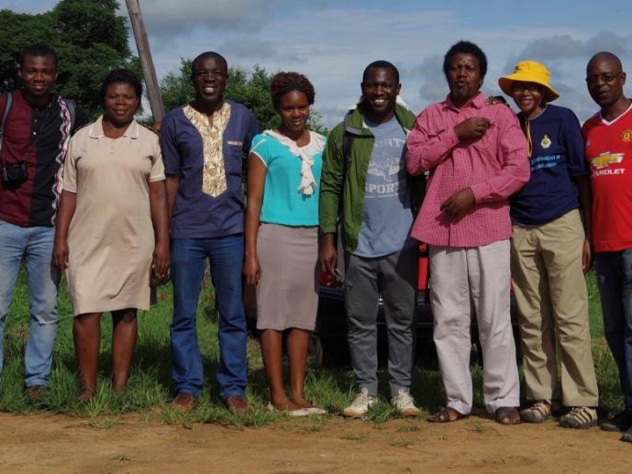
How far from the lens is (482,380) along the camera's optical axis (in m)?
6.16

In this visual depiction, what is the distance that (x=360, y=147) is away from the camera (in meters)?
5.74

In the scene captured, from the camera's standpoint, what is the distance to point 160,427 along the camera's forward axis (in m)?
5.76

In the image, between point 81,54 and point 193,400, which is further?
point 81,54

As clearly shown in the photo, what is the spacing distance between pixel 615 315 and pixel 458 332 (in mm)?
832

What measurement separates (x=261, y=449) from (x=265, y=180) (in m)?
1.48

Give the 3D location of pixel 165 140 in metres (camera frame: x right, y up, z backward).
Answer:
(-0.81, 0.52, -5.93)

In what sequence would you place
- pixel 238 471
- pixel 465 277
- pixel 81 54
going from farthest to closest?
pixel 81 54 → pixel 465 277 → pixel 238 471

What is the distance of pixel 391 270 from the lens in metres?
5.75

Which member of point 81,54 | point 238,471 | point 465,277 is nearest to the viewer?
point 238,471

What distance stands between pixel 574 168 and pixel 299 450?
1979mm

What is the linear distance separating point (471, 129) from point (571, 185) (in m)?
0.61

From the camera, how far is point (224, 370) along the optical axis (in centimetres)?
608

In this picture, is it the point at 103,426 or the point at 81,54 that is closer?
the point at 103,426

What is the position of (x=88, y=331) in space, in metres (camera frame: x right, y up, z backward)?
(-1.25, -0.52, -6.09)

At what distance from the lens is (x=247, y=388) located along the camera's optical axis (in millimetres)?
6665

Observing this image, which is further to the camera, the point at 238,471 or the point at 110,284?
the point at 110,284

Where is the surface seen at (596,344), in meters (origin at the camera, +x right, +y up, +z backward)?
(2.22, -0.85, -8.46)

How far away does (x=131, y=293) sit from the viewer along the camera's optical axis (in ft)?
19.7

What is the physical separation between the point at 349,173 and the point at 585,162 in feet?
4.06

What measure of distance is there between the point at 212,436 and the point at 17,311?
182 inches

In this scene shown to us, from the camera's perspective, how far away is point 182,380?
6.11 metres

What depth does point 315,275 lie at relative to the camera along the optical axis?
5.98 m
